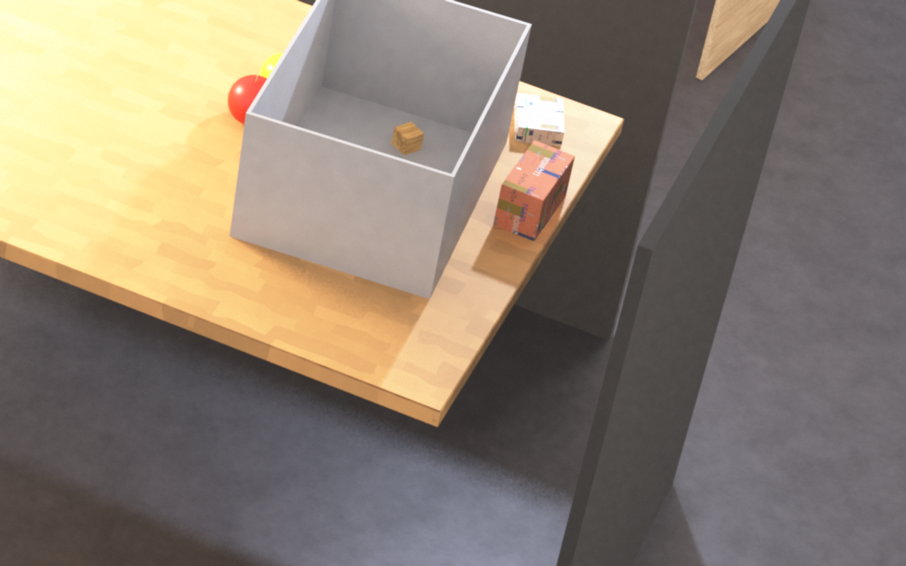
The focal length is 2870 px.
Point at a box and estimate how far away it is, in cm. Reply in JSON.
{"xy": [538, 119], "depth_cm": 433.7}
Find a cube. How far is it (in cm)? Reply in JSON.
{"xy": [407, 138], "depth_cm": 424.1}
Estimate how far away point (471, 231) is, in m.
4.155
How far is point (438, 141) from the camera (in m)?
4.301
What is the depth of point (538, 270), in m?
5.052
